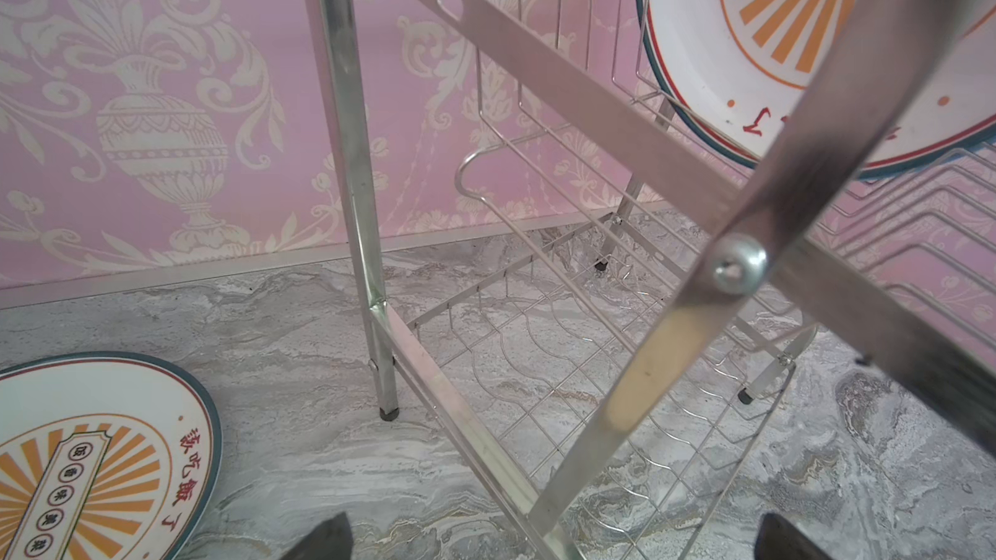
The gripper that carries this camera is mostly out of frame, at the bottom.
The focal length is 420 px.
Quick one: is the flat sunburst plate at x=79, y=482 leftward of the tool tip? yes
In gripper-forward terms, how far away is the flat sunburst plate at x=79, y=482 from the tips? 140 millimeters
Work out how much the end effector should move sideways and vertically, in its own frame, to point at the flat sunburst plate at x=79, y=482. 326 millimeters left, then 146 millimeters down
